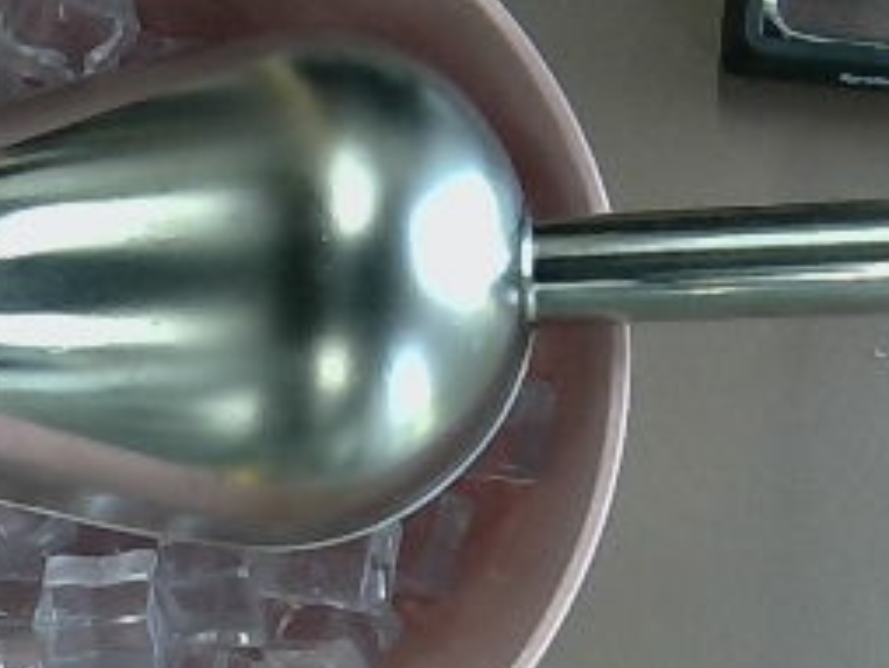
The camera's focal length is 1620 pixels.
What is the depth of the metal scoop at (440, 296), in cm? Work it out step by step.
Real span ≈ 7.1 cm
Edges: (379, 51), (478, 447)
Apparent span = √((478 - 379)² + (447 - 51)²) = 408 px
Distance from the camera = focal length · real span / apparent span = 1620 · 7.1 / 408 = 28.2 cm
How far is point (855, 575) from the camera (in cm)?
38.4
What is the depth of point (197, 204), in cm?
27.6
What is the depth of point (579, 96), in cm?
39.0
